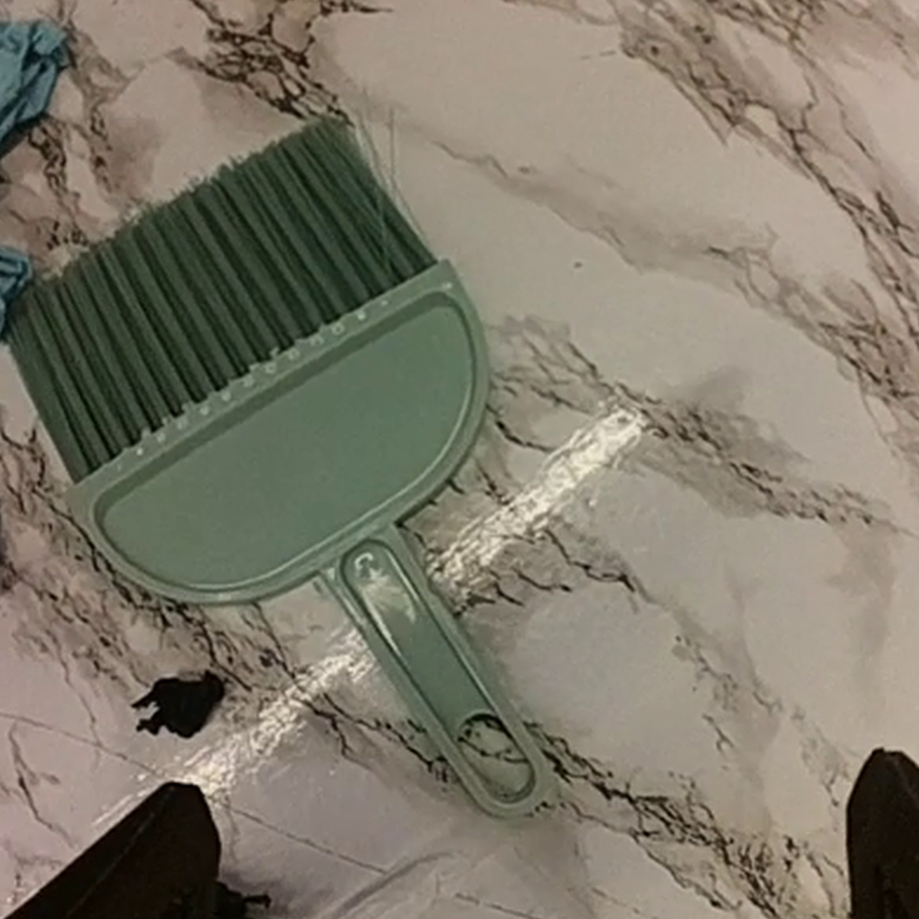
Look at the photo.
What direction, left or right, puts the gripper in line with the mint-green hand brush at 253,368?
left

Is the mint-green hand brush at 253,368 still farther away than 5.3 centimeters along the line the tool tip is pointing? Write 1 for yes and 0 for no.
1

